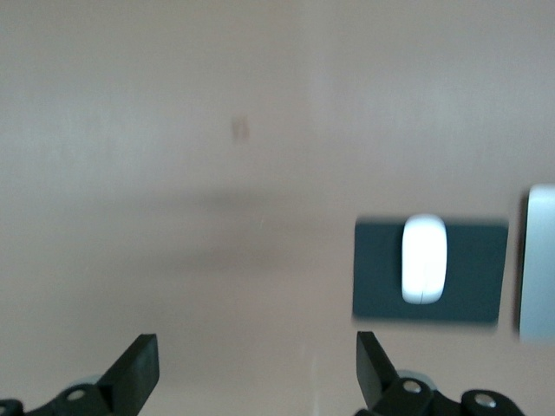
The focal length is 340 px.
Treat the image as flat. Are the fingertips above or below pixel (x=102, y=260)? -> below
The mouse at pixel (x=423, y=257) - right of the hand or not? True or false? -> true
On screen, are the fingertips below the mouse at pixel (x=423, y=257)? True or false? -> true
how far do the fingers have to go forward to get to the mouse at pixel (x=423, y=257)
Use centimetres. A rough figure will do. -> 29 cm
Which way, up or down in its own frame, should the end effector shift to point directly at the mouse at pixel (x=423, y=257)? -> down
